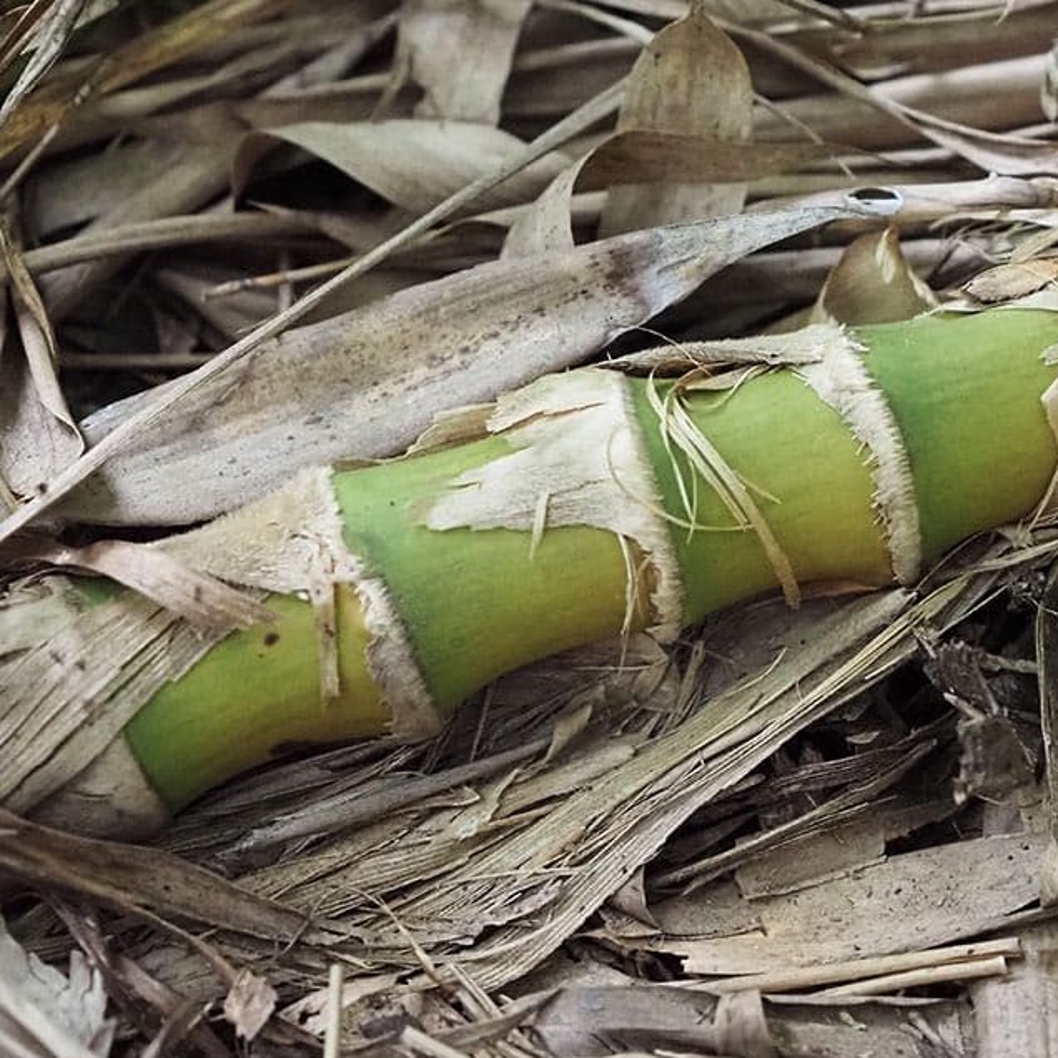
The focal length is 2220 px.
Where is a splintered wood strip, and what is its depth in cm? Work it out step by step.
Location: (859, 967)
Endpoints: (686, 983), (1018, 947)
Size in pixels = sqrt((1018 - 686)^2 + (983 - 947)^2) = 334 px
True size ≈ 4.9 cm
Depth = focal length * true size / size in pixels = 2220 * 4.9 / 334 = 32.6 cm
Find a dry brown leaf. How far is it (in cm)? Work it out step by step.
Location: (406, 365)
Endpoints: (60, 511), (845, 198)
Size in pixels = sqrt((845 - 60)^2 + (511 - 198)^2) = 845 px
True size ≈ 13.4 cm
Depth = focal length * true size / size in pixels = 2220 * 13.4 / 845 = 35.2 cm
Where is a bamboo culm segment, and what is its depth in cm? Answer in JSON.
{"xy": [689, 503], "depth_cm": 33.0}
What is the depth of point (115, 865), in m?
0.32
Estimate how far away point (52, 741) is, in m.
0.32
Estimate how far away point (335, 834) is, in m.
0.34
